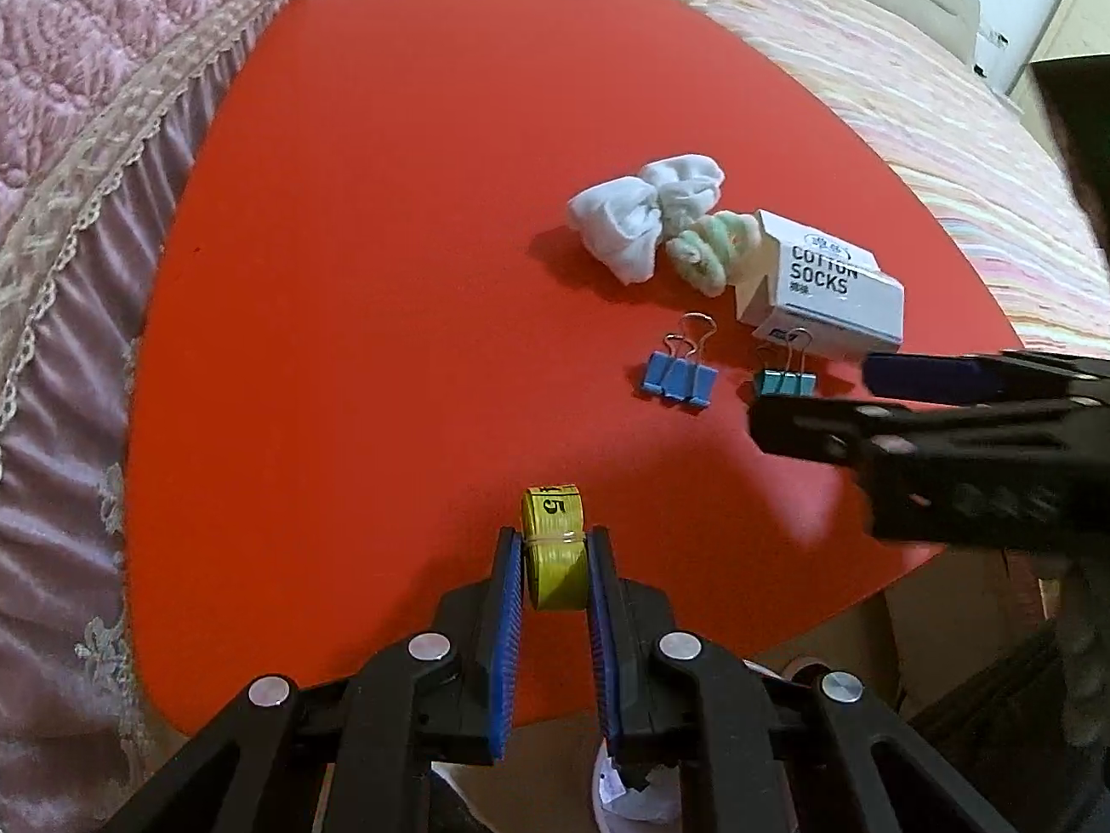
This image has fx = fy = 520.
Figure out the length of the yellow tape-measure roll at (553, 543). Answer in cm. 2.8 centimeters
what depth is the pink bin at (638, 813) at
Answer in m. 0.458 meters
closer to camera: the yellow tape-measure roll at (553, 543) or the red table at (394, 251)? the yellow tape-measure roll
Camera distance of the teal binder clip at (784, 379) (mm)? 192 millimeters
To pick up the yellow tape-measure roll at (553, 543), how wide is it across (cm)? 1.3 centimeters
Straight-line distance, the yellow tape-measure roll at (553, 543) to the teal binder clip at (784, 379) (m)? 0.127 meters
